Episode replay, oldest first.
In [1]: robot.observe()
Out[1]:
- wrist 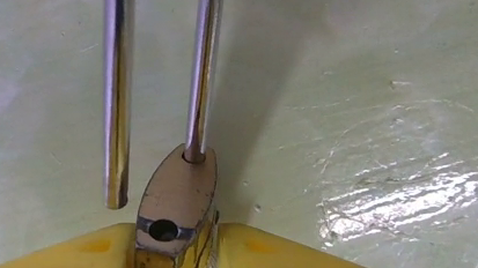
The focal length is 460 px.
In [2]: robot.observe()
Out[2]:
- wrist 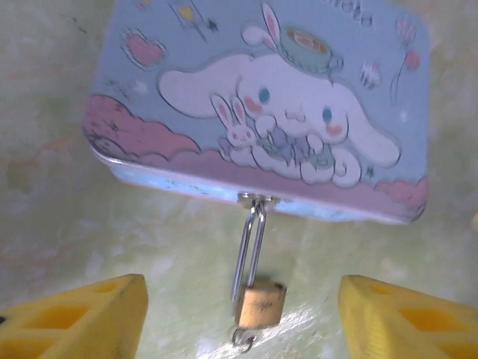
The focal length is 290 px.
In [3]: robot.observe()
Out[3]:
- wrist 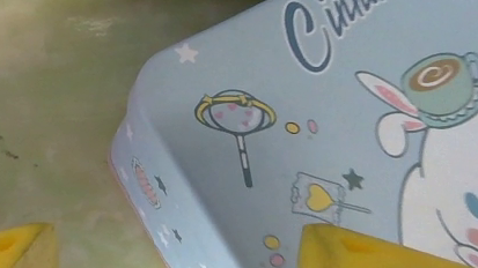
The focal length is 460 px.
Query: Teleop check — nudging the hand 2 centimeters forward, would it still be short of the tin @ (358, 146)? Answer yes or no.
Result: Yes.
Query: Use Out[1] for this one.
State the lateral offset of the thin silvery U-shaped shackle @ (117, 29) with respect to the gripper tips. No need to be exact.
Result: 1 centimeter left.
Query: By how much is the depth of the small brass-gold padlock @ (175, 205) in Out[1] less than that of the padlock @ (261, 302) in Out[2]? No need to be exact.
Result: 10 centimeters.
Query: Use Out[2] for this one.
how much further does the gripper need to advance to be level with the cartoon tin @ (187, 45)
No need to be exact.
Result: 8 centimeters.
